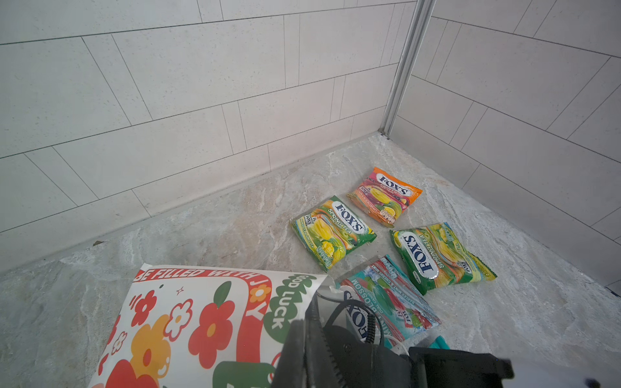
Does the orange packet located at [382, 196] have a width above 11in? Reply YES or NO.
NO
If the orange packet located at [382, 196] had to go to where the green packet located at [331, 231] is, what would the move be in the camera's left/right, up/down and forward/back directions? Give it in inches.
left by 5.3in, down by 2.8in, back by 2.5in
